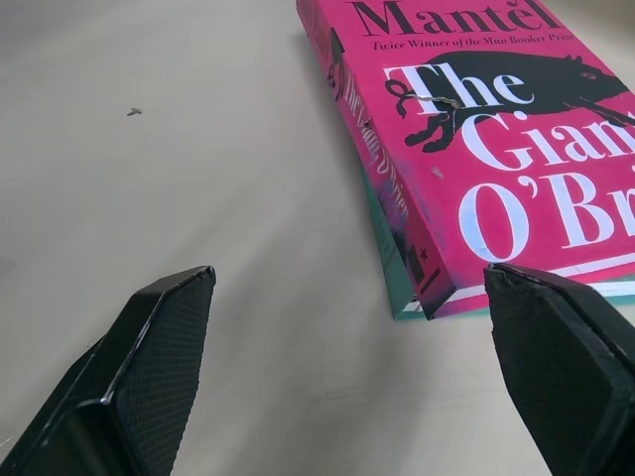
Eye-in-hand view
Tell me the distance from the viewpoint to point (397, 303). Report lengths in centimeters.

Estimated at 18.1 centimeters.

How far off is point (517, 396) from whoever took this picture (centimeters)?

Estimated at 8.3 centimeters.

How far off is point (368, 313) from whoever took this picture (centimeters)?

The depth is 18.4 centimeters.

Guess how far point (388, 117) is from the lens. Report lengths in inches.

I'd estimate 6.8 inches.

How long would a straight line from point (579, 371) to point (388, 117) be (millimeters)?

The distance is about 134 millimeters.

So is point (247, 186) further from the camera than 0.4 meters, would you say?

No

